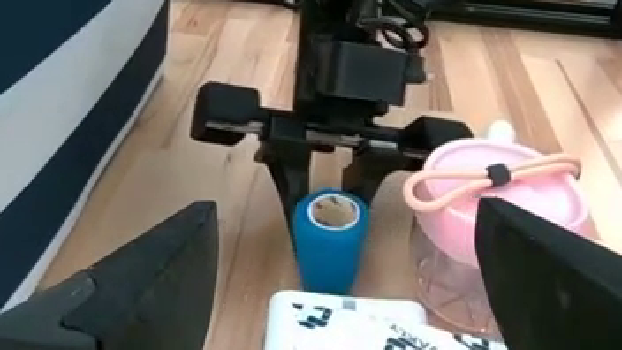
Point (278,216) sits 16.7 in from the camera.
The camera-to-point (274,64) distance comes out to 24.2 in.
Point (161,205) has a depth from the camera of 16.6 in.
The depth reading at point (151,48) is 19.0 in.
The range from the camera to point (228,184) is 17.6 in.
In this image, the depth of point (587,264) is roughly 3.0 in.
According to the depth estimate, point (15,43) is 9.7 in from the camera.
